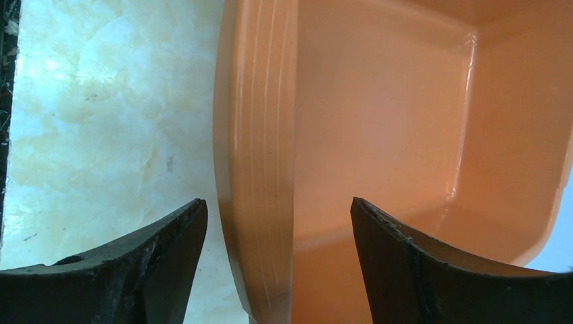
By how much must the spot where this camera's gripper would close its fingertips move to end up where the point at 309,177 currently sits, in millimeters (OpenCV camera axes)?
(23, -9, 100)

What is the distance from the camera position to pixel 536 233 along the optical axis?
1.032 feet

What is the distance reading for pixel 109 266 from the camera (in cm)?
6.6

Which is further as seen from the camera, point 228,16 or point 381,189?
point 381,189

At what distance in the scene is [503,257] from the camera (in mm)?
277

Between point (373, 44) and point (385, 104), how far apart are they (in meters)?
0.06

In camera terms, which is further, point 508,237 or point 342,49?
point 508,237

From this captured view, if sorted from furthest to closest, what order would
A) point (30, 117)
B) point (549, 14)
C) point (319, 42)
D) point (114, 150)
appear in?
point (549, 14) → point (319, 42) → point (114, 150) → point (30, 117)

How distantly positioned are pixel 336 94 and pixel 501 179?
0.25 metres

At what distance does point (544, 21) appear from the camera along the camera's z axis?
0.982ft

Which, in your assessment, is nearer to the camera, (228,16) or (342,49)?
(228,16)

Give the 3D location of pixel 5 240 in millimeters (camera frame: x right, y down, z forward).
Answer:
(-144, 39, 148)

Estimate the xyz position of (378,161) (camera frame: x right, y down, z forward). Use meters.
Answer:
(0.092, -0.002, 0.293)

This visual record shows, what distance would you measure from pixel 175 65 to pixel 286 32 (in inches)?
4.29

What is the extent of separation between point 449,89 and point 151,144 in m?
0.33

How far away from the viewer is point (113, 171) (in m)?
0.17

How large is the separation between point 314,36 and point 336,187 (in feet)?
0.43

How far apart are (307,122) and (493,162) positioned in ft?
0.86

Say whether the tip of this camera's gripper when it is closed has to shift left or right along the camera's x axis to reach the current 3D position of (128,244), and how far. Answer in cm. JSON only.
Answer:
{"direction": "left", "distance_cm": 4.3}

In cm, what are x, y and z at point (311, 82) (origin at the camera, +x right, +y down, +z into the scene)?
(2.0, -6.5, 23.2)

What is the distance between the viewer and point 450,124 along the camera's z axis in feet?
1.16

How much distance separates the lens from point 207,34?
185 mm

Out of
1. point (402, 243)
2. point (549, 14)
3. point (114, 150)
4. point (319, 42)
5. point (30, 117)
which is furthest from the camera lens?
point (549, 14)

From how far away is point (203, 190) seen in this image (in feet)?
0.66

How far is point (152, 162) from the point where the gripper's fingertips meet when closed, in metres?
0.09

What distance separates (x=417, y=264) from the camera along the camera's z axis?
0.252ft

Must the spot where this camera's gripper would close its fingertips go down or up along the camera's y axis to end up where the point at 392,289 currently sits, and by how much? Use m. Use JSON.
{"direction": "down", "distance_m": 0.020}
